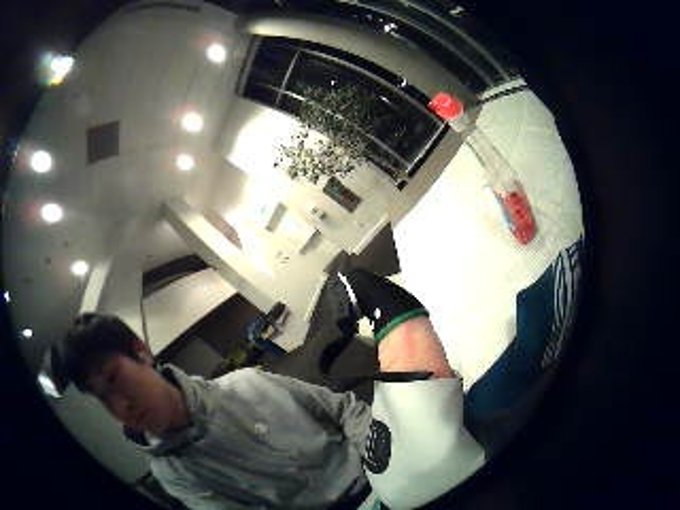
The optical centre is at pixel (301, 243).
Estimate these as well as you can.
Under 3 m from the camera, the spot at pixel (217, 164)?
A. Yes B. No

B.

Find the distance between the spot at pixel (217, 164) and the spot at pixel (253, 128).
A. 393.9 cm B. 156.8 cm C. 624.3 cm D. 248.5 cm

B.

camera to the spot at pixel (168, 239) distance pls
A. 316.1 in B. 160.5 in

B.

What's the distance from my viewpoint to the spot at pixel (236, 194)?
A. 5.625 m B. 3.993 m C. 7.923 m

B.

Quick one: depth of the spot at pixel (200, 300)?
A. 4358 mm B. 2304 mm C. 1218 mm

A.

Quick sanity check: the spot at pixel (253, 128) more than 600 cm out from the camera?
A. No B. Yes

A.

